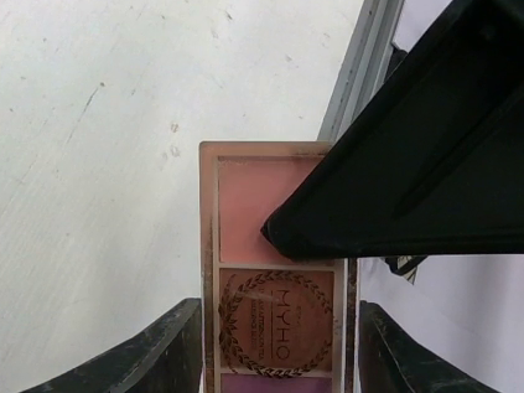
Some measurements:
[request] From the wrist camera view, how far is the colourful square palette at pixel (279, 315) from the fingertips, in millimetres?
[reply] Something like 8mm.
